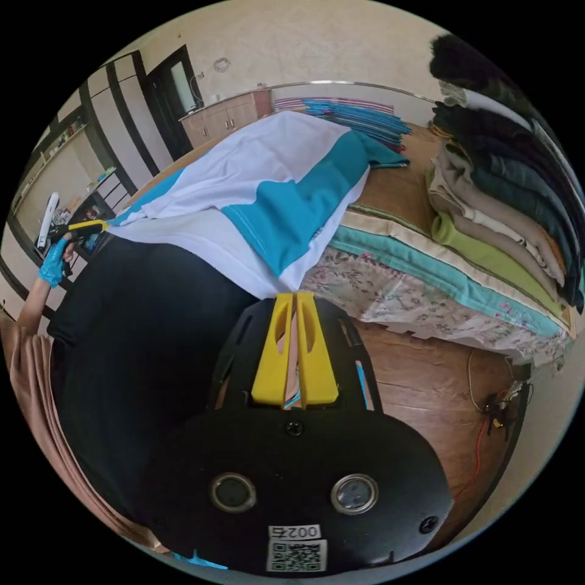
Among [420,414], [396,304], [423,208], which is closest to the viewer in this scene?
[423,208]

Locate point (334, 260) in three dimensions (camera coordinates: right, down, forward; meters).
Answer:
(0.078, -0.067, 0.327)

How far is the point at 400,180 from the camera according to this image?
1.005ft

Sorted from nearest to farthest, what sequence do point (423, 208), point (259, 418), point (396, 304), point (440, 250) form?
point (259, 418)
point (440, 250)
point (423, 208)
point (396, 304)

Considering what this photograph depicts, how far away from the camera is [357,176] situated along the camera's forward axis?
0.841 feet

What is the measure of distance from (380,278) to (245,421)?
1.082 feet

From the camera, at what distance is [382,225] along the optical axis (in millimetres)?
239

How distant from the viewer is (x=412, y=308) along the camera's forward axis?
1.126ft

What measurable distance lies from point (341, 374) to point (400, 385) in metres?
0.755

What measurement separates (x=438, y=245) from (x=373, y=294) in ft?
0.565

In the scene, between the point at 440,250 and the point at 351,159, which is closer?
the point at 440,250

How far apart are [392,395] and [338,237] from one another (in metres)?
0.684

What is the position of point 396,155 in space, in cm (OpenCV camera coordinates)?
(29.3, -40.0, 34.0)

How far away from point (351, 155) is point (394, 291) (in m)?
0.295

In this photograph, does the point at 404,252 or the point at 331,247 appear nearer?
the point at 404,252

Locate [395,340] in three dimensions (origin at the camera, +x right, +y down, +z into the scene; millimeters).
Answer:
(445, 202, 665)

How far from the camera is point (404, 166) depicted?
1.132ft

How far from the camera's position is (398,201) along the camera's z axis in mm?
266

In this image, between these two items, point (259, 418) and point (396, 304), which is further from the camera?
point (396, 304)

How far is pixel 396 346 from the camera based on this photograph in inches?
25.73

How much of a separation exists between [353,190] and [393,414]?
2.604 ft

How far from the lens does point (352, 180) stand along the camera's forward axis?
256 mm

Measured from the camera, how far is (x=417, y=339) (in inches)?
25.49
